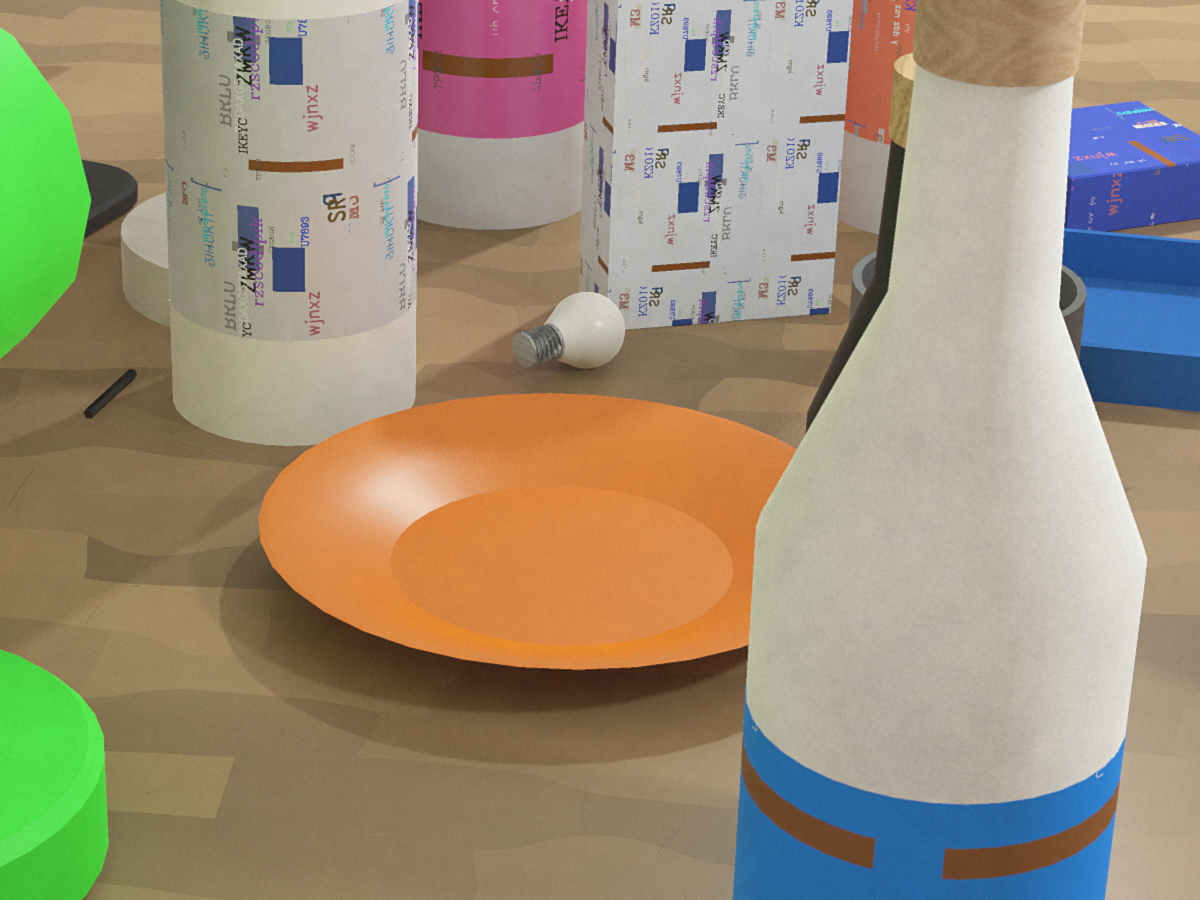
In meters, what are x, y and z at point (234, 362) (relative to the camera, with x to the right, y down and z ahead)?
(-0.127, -0.030, 1.028)

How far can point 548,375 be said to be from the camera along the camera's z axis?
1100 millimetres

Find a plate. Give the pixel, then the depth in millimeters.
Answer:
[531,529], 977 millimeters

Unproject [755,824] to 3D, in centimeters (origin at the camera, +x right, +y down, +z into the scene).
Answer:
(3.1, 7.5, 58.9)

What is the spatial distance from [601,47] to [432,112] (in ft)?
0.423

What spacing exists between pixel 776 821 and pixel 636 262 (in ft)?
1.861

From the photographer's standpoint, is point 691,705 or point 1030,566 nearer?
point 1030,566

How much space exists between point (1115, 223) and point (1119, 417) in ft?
0.629

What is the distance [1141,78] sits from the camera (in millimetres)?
1444

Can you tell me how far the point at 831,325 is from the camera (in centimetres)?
115.2

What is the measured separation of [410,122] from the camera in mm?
1020

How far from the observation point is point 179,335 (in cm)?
104.4

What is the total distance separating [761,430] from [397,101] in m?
0.178

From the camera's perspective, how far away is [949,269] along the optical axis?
1.764 ft

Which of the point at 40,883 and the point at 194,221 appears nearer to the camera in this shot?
the point at 40,883

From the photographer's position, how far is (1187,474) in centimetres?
104.1

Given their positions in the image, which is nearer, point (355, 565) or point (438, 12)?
point (355, 565)

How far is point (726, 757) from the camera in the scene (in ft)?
2.817
